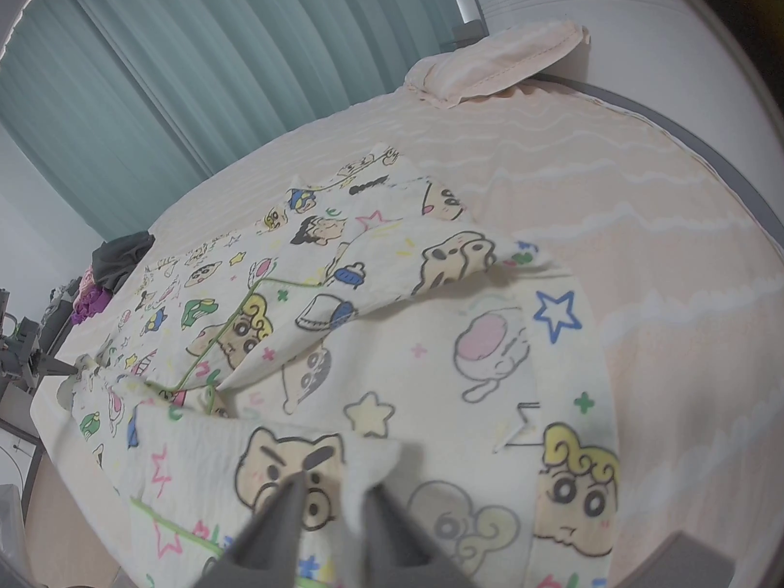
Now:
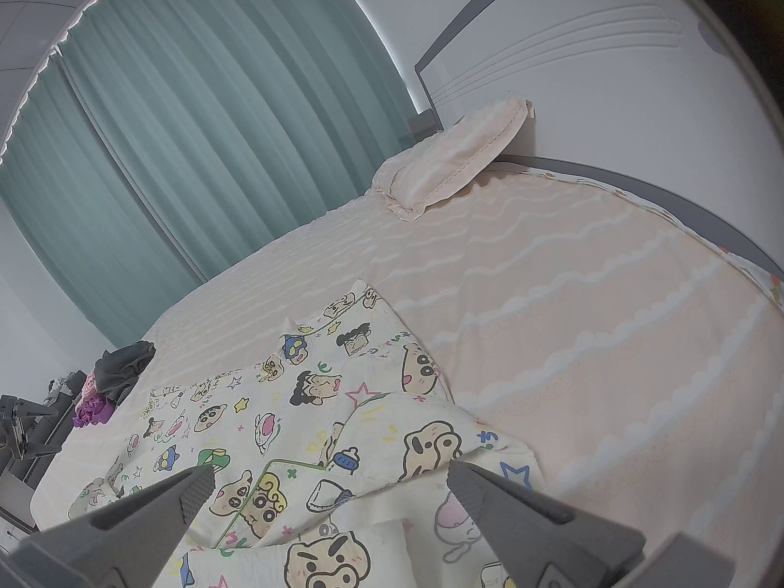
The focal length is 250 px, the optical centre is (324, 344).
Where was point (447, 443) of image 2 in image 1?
[477, 248]
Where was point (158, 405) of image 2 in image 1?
[153, 279]
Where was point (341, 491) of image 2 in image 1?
[340, 303]
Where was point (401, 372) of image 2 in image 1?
[422, 203]
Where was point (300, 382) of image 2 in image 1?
[304, 226]
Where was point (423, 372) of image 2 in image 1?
[447, 202]
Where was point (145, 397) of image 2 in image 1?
[140, 275]
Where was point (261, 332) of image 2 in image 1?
[267, 199]
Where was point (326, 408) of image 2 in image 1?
[330, 247]
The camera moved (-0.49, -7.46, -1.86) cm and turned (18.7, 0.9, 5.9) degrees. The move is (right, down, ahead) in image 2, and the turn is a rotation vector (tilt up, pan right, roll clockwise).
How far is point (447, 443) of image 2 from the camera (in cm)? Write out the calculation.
In image 1: (477, 248)
Lens distortion: too large to triangulate
Depth by eye ≈ 13.2 cm
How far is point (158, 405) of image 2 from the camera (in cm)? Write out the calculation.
In image 1: (153, 279)
Lens distortion: too large to triangulate
Depth by eye ≈ 44.1 cm
